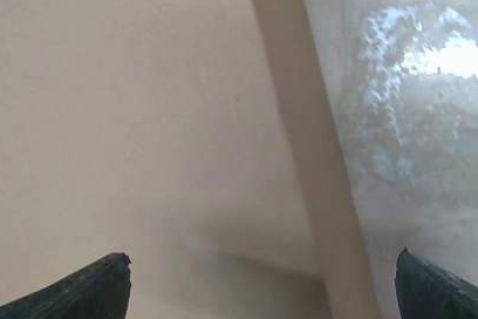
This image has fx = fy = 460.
To bring the tool in line with the box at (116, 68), nudge it left.
The approach-axis offset between the TCP and the box is 7.0 centimeters.
